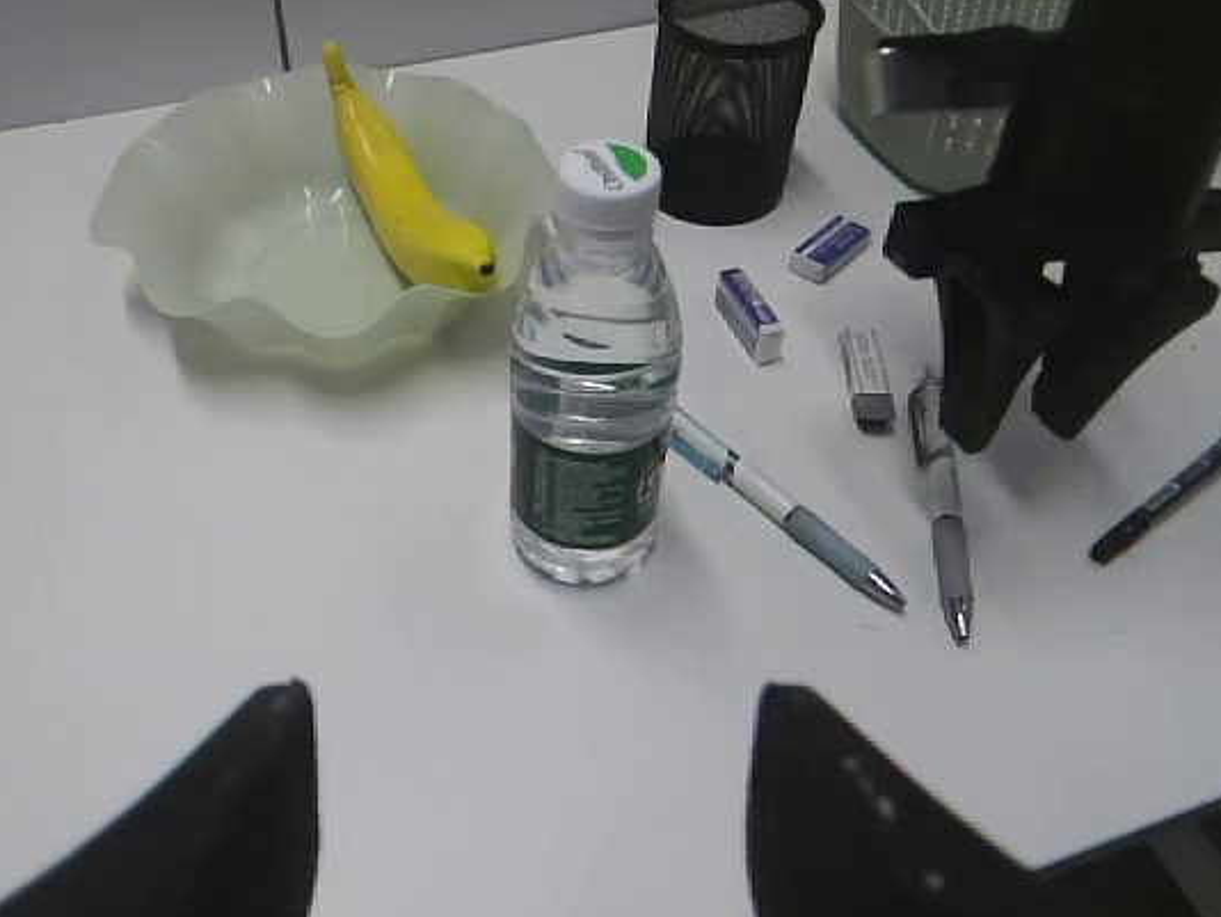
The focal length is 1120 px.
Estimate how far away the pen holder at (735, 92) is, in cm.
55.6
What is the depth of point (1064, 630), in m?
0.424
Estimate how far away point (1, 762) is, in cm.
38.5
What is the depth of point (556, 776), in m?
0.382
